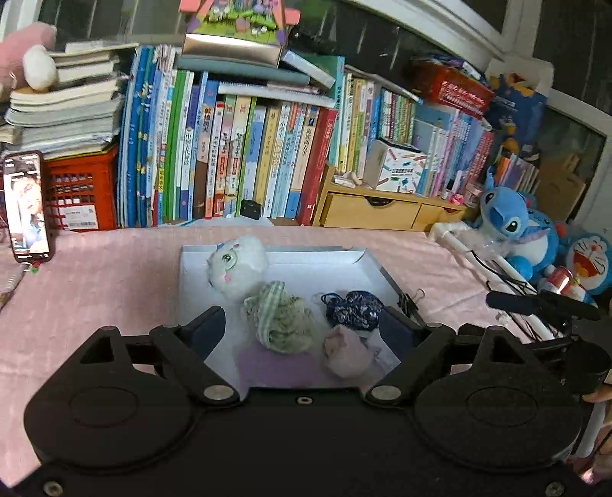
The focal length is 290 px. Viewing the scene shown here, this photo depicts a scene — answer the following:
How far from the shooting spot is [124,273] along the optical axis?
32.8 centimetres

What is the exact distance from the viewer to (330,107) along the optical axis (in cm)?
45.3

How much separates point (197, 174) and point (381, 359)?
1.304 feet

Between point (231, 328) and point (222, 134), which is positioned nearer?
point (231, 328)

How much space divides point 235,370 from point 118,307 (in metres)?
0.16

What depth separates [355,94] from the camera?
19.72 inches

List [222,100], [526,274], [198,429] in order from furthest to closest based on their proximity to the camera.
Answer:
[526,274]
[222,100]
[198,429]

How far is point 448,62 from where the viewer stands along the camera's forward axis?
1.622 ft

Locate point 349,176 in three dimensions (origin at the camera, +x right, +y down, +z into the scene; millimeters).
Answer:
(90, -128, 559)

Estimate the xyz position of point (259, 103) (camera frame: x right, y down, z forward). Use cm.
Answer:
(-7.5, -23.2, 44.2)

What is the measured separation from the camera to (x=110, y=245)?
0.36 meters

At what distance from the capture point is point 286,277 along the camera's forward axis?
0.41m

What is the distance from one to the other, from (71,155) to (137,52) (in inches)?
6.61

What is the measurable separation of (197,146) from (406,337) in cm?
43.1

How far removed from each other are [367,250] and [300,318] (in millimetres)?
228

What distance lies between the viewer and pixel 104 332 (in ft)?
0.26

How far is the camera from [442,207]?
2.132ft

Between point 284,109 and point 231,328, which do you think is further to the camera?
point 284,109

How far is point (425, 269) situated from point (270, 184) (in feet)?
1.11

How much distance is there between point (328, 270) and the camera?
1.449 feet

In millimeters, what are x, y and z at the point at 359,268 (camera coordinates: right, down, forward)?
(91, 45, 465)

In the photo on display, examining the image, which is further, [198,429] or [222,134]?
[222,134]

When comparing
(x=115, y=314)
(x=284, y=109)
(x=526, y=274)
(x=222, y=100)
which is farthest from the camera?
(x=526, y=274)
